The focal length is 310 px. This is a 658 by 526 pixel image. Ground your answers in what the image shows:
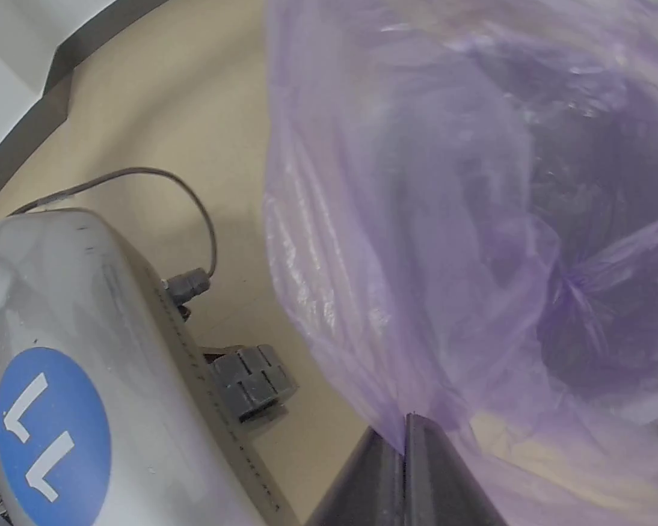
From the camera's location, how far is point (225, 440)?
0.502 ft

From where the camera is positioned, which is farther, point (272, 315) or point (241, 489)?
point (272, 315)

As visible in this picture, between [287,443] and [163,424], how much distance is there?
0.237 m

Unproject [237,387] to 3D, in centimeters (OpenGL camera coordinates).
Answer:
(-7.6, -10.0, -24.5)

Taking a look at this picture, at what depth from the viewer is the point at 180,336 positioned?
0.193 meters

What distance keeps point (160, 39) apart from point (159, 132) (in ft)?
1.262

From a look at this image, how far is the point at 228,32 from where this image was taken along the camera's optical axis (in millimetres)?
601

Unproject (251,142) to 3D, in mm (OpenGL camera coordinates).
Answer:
(-124, 183, -468)

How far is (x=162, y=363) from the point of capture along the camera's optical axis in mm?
154

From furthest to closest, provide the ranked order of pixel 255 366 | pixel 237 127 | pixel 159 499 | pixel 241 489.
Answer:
1. pixel 237 127
2. pixel 255 366
3. pixel 241 489
4. pixel 159 499

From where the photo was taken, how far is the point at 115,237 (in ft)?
0.659

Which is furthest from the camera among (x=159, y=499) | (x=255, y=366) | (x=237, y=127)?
(x=237, y=127)

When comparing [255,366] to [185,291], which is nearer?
[255,366]

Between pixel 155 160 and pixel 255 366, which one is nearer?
pixel 255 366

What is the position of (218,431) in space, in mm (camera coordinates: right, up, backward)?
(-61, -87, -152)

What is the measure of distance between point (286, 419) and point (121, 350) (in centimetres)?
24.1

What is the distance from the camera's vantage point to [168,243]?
446mm

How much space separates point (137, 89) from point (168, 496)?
783mm

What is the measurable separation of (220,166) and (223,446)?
1.364ft

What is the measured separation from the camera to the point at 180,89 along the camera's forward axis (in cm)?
56.4

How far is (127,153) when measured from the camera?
540 millimetres

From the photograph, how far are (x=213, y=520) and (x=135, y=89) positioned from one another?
0.805 meters

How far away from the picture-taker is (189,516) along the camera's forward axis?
110 mm
